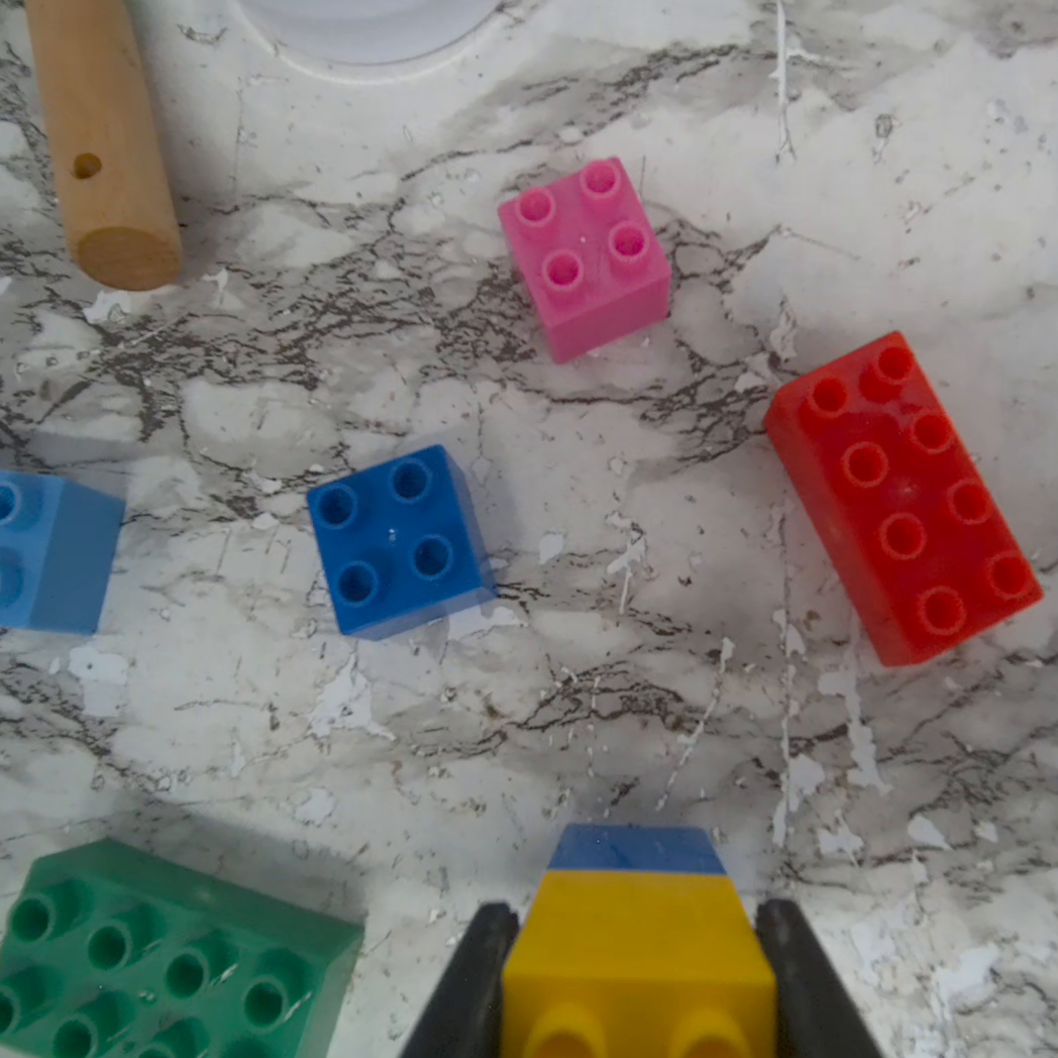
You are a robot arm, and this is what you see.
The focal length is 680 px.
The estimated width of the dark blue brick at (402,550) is 3.3cm.
